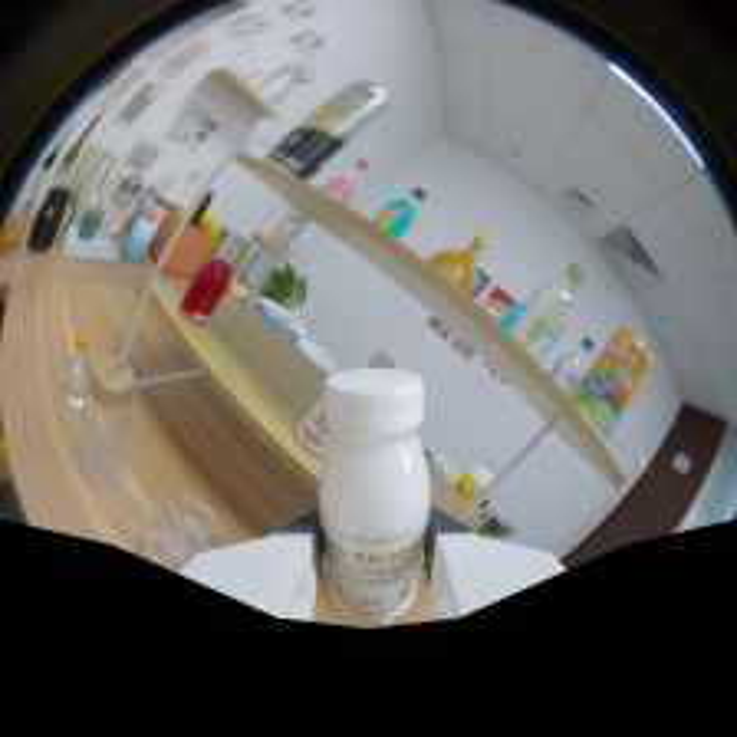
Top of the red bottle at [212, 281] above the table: 22.8 cm
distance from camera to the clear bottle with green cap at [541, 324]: 18.0 cm
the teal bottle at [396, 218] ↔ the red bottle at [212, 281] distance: 21.1 cm
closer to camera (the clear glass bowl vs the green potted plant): the clear glass bowl
